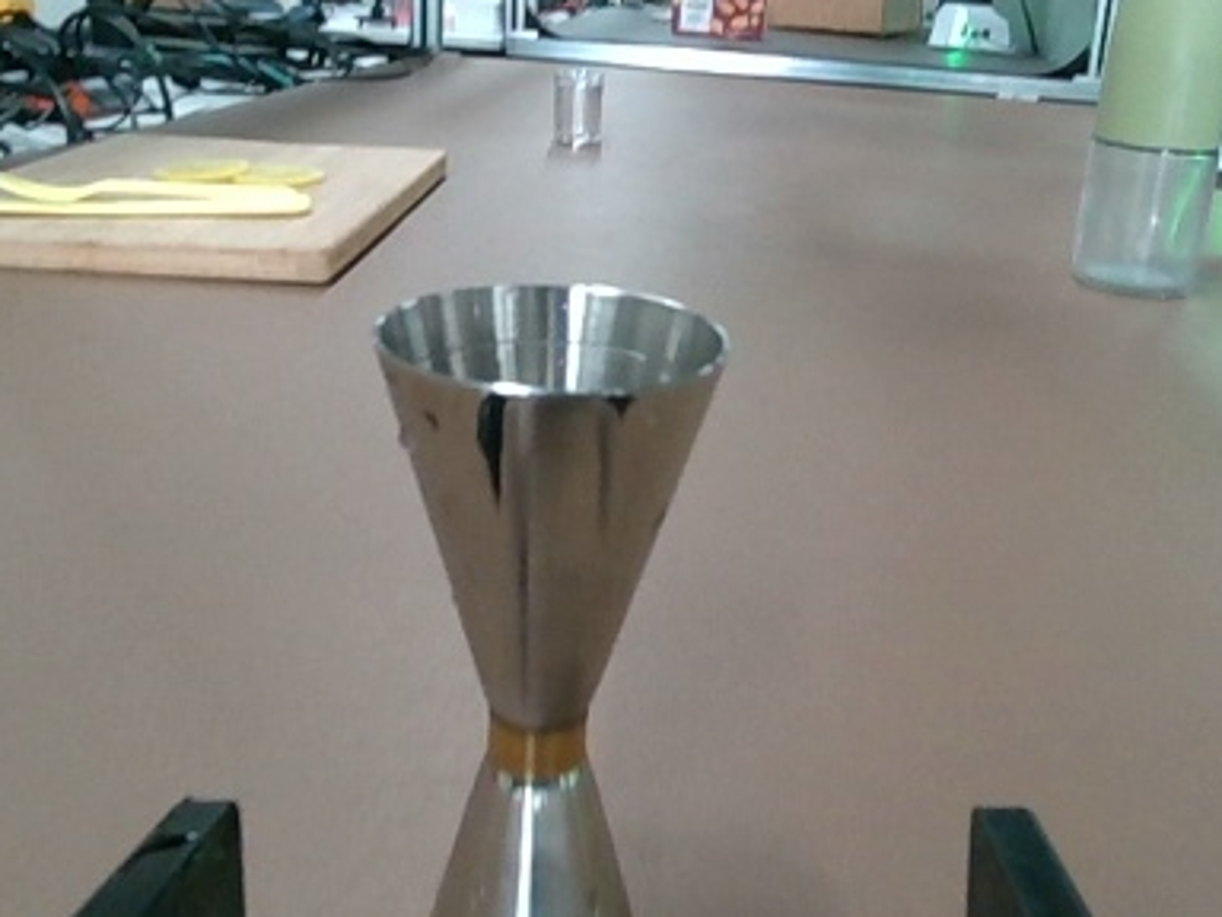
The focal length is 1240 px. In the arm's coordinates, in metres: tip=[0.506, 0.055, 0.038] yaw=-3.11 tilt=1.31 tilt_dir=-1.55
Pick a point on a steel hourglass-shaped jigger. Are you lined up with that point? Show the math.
Steel hourglass-shaped jigger: pixel (545, 399)
Where the gripper would land, going straight down: (611, 829)
Error right in the image ≈ -0.009 m
Error up in the image ≈ 0.001 m
Image right, in the arm's axes = (cos(yaw), sin(yaw)) = (cos(-3.11), sin(-3.11)) = (-1.000, -0.032)
Image up, in the arm's axes = (-sin(yaw), cos(yaw)) = (0.032, -1.000)
Move = error right * image right + error up * image up = -0.009 * (-1.000, -0.032) + 0.001 * (0.032, -1.000) = (0.009, -0.001) m
New position = tip + move = (0.506, 0.055) + (0.009, -0.001) = (0.515, 0.054) m
Length of the move = sqrt(0.009^2 + (-0.001)^2) = 0.009 m
Lined up (within 0.02 m)? 0.009 < 0.02, so yes
